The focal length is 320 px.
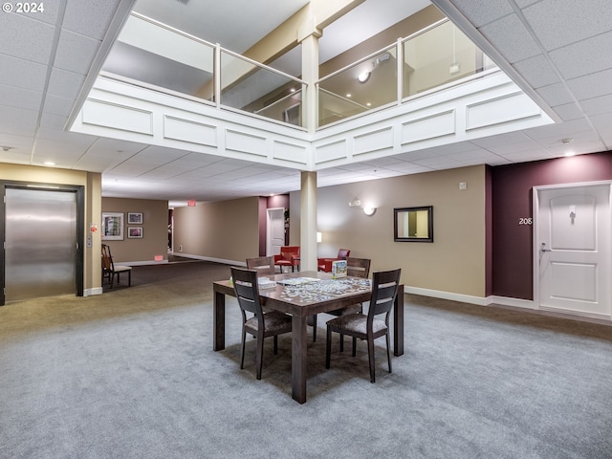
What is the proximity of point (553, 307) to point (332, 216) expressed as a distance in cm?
488

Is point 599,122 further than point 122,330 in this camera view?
No

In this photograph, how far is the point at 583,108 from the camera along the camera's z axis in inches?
122

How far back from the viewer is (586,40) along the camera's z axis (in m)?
2.01

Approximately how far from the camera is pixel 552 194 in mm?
5320

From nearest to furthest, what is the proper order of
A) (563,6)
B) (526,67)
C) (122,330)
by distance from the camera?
(563,6) → (526,67) → (122,330)

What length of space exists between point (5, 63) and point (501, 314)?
21.1ft

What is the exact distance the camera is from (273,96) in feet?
20.1

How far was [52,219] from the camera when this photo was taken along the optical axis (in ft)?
20.4

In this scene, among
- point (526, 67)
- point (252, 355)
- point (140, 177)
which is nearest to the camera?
point (526, 67)

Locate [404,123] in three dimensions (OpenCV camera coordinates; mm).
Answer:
(1447, -1559, 4750)

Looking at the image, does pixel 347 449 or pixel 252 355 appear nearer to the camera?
pixel 347 449

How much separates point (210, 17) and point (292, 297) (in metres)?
6.84

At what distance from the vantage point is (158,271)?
1020 centimetres

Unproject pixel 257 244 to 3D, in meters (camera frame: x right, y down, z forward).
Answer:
(-1.63, 0.50, 10.86)

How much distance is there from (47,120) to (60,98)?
80cm

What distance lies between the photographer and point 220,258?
41.7 feet

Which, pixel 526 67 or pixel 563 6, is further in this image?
pixel 526 67

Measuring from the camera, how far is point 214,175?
6754mm

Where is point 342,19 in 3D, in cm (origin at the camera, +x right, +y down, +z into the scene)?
(79, -448, 687)

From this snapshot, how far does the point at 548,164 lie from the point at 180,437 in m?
6.25

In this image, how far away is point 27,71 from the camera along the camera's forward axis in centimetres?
236

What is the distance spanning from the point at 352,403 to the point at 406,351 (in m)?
1.27
